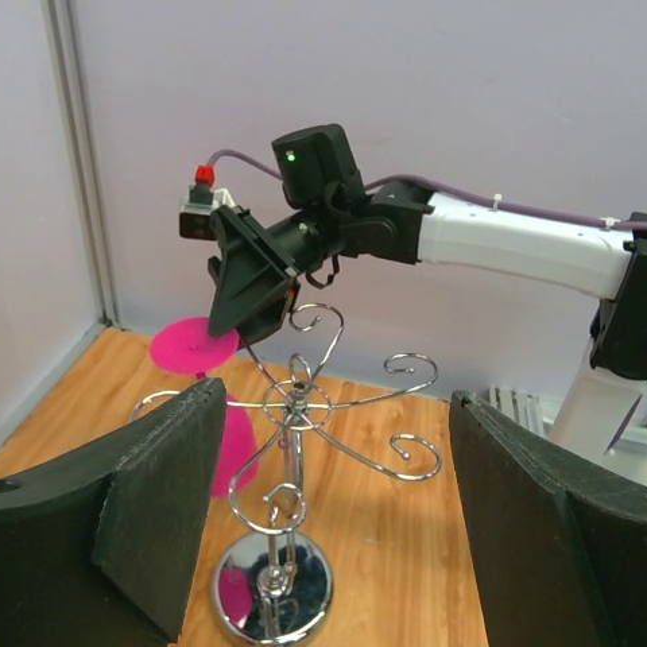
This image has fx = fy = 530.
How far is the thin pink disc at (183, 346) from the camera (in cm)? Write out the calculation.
Real span ≈ 7.5 cm
Edges: (149, 352), (237, 338)
Span in pixels = √((237 − 149)² + (352 − 338)²) = 89 px
Distance = focal length × real span / span in pixels = 530 × 7.5 / 89 = 44.7 cm
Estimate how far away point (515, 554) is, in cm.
9.2
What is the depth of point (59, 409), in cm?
80.1
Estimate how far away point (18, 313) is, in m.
0.77
